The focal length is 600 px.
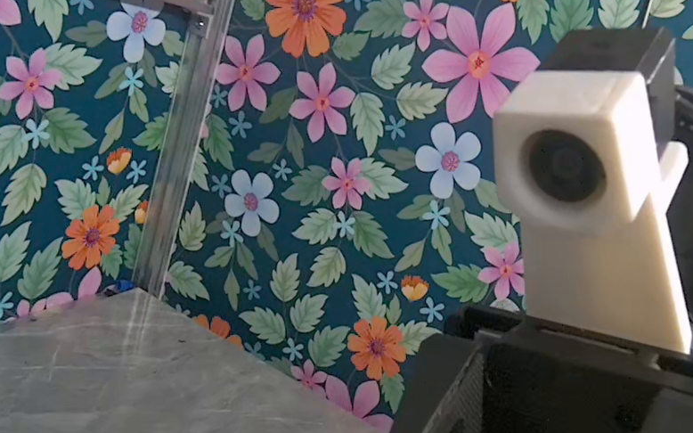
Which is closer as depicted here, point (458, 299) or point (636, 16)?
point (636, 16)

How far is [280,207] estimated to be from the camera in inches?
34.83

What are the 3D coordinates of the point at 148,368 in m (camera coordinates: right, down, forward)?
(-0.232, 0.175, 0.764)

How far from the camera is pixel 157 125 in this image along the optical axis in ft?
2.933

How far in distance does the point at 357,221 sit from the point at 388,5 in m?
0.264

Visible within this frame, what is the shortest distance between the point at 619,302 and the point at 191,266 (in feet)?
2.810

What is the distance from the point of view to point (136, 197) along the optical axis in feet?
2.995

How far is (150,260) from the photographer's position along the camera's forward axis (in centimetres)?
95.8

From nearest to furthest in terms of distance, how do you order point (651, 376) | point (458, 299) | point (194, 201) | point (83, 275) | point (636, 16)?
point (651, 376) → point (636, 16) → point (458, 299) → point (83, 275) → point (194, 201)

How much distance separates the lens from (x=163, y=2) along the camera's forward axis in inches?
32.36

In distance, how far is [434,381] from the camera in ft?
0.551

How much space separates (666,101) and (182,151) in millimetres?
839

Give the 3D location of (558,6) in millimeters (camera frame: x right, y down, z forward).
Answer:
(249, -228, 686)

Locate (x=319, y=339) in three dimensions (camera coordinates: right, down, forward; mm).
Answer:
(-35, 171, 883)

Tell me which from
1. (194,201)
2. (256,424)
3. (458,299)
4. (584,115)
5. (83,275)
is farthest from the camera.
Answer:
(194,201)

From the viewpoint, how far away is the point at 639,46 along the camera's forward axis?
0.137 m

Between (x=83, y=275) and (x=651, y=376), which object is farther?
(x=83, y=275)

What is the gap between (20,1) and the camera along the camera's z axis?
674mm

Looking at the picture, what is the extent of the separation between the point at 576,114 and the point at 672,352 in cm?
8.0

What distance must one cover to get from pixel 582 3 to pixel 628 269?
0.606 metres

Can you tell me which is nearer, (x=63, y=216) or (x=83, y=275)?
(x=63, y=216)

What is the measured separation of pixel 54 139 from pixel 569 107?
0.744 meters

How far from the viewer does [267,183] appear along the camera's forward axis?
89.0cm
